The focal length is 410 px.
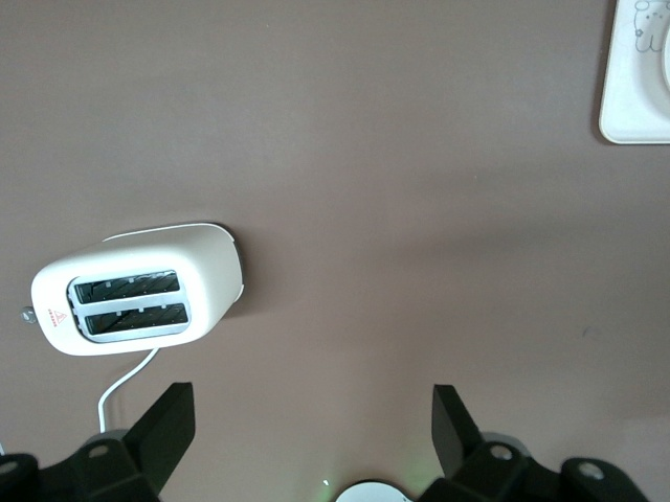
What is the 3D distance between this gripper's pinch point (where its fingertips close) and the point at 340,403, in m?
0.56

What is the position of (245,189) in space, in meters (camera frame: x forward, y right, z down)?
(0.609, -0.139, -0.099)

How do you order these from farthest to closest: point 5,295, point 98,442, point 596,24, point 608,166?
point 5,295, point 608,166, point 596,24, point 98,442

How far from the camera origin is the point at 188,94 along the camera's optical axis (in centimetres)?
57.7

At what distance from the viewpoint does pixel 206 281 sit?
0.49 meters

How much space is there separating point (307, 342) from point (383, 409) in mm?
179

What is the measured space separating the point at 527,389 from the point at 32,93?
89.4 centimetres

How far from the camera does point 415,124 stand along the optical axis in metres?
0.58

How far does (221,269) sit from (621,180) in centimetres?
59.5

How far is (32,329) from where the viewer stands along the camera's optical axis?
66.7 cm

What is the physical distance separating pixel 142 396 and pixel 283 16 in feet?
2.12

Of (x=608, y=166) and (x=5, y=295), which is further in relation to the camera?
(x=5, y=295)

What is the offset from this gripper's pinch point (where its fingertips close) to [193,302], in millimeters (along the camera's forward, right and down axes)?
(324, -165, -5)

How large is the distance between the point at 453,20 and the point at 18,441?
0.99 meters

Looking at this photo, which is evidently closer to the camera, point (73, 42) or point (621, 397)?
point (73, 42)

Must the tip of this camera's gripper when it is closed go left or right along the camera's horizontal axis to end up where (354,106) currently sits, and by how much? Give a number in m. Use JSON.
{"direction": "right", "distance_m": 0.033}

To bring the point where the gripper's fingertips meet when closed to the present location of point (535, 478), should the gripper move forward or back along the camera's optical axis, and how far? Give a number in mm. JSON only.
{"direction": "back", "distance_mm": 63}

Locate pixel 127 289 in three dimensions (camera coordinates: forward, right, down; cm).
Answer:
(51.2, -26.8, 4.3)

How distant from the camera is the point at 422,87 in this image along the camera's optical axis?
1.876ft

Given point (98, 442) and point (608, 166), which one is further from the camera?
point (608, 166)

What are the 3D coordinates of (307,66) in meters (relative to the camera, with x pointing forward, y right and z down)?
(0.567, -0.044, -0.265)

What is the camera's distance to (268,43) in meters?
0.56

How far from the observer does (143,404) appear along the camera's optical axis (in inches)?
27.54

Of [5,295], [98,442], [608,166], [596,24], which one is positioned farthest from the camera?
[5,295]

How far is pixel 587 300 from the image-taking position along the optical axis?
64.3 centimetres

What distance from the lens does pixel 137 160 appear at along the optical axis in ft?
1.97

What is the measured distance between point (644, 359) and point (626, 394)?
2.71 inches
